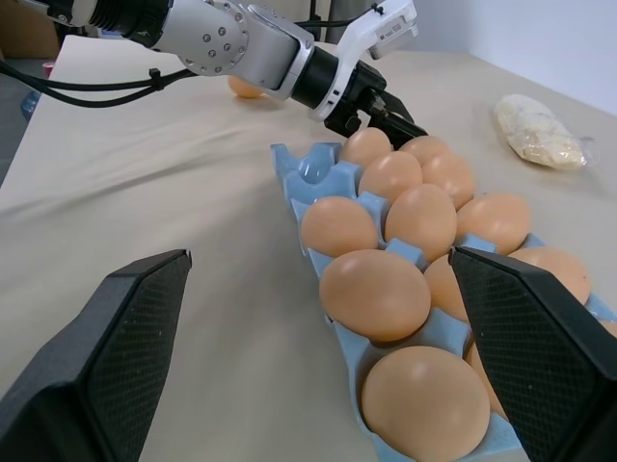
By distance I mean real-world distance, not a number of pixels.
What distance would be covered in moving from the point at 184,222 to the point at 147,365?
0.697 ft

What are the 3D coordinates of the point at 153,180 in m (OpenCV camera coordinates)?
(-0.123, -0.040, 0.317)

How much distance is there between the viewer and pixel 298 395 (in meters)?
0.178

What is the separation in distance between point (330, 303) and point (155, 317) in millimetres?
119

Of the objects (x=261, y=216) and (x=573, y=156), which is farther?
(x=573, y=156)

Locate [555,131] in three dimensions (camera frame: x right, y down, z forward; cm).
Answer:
(28.4, -10.9, 42.3)

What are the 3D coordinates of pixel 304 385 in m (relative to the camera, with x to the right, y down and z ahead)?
(0.001, 0.076, 0.183)

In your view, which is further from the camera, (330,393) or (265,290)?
(265,290)

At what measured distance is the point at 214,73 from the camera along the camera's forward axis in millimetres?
302

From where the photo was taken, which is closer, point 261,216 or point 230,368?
point 230,368

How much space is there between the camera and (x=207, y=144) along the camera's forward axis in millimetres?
376

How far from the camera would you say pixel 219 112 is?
442 millimetres

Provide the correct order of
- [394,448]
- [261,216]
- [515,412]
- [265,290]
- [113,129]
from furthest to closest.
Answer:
[113,129], [261,216], [265,290], [394,448], [515,412]

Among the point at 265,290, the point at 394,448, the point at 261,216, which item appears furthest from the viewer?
the point at 261,216

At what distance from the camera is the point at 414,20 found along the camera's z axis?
0.314m

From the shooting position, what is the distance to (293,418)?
0.555 feet

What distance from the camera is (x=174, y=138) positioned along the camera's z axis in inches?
14.97

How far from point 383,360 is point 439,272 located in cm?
6.7

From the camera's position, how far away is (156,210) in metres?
0.286

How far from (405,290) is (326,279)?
0.039m

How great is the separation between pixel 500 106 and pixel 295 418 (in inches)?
20.28

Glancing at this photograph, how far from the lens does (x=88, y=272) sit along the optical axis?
0.754 feet

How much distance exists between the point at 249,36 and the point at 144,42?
76 millimetres
